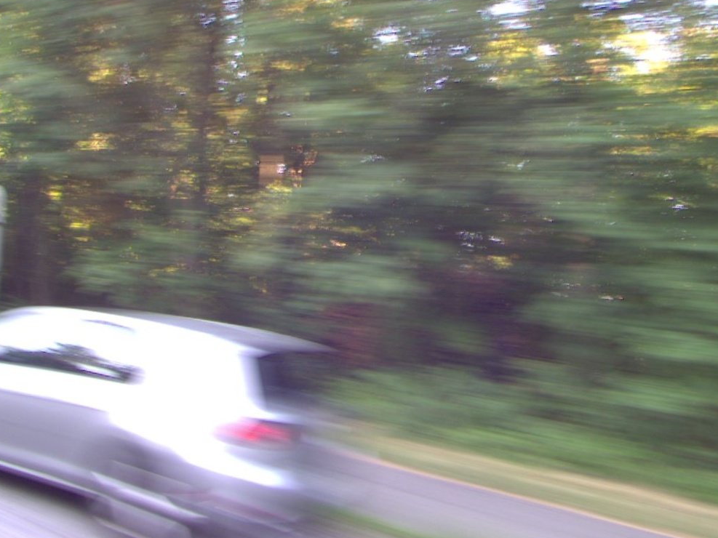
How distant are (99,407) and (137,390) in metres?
0.28

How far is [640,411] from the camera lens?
7.99 meters

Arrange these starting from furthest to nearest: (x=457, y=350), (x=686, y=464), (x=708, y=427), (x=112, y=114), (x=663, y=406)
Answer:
(x=112, y=114)
(x=457, y=350)
(x=686, y=464)
(x=708, y=427)
(x=663, y=406)

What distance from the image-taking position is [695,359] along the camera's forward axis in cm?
748

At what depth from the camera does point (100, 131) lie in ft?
39.8

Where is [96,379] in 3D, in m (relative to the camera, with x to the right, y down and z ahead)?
(-1.81, 0.74, 4.88)

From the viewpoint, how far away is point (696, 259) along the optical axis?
25.8 ft

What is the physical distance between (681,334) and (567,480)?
2096 mm

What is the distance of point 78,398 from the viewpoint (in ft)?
15.9

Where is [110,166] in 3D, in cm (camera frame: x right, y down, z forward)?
(-434, -170, 1261)

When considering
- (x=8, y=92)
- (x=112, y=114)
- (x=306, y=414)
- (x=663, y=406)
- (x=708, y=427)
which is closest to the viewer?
(x=306, y=414)

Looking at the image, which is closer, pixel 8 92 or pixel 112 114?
pixel 8 92

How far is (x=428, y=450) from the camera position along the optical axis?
27.8ft

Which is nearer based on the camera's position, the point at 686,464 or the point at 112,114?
the point at 686,464

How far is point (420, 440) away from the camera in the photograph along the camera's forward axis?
30.0 ft

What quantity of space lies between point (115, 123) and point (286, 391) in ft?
32.5

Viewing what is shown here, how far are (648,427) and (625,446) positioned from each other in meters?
0.35

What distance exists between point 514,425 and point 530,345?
5606 mm

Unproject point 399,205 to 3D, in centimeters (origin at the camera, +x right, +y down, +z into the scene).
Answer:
(60, -91, 1092)

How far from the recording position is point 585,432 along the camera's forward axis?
9.07m

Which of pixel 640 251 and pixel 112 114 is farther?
pixel 112 114

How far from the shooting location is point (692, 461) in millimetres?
8201

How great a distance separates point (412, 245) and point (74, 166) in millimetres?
6865
